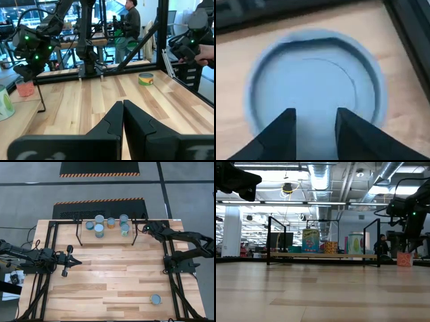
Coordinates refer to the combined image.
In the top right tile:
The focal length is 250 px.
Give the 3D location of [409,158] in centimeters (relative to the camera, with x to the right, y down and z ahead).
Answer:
(2.2, 2.1, 6.7)

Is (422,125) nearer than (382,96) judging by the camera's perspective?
No

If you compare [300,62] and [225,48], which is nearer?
[300,62]

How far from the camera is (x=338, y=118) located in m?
0.105

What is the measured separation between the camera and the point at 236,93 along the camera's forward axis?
0.599ft

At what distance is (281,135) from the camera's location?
7.5 cm

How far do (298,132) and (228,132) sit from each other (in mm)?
78

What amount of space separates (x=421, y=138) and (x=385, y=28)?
0.089 metres

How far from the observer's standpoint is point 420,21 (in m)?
0.188

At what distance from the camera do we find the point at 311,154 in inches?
4.57

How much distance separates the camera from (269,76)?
0.427ft

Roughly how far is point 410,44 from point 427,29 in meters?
0.015

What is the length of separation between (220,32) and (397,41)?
0.144 m

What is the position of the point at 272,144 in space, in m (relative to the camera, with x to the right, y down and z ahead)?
(-0.015, 0.018, 0.069)

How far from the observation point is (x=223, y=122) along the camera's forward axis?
17.5cm

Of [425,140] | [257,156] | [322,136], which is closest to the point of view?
[257,156]

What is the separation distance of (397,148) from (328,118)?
55 mm

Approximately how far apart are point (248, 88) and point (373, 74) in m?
0.066

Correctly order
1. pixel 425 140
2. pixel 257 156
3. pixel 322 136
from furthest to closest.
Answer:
pixel 425 140 > pixel 322 136 > pixel 257 156

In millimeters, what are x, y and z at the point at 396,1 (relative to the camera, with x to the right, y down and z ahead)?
(55, -59, 194)

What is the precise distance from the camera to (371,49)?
0.659 ft

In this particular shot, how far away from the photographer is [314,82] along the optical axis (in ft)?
0.427

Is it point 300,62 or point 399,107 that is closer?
point 300,62
